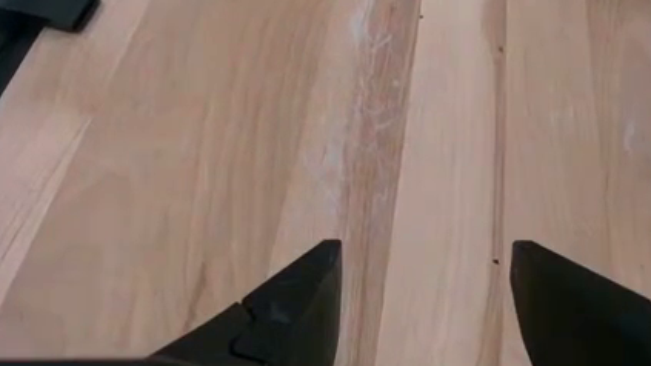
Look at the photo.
What's the distance from my viewpoint to the surface at (437, 59)?
9.7 inches.
What's the distance from my viewpoint to the surface at (342, 360)?
7.3 inches.
What's the distance from my viewpoint to the surface at (267, 242)?
8.1 inches.
What's the distance from my viewpoint to the surface at (577, 219)?
8.1 inches.
What's the distance from my viewpoint to the surface at (608, 42)?
9.9 inches.
What's the distance from my viewpoint to the surface at (131, 312)?
7.7 inches.
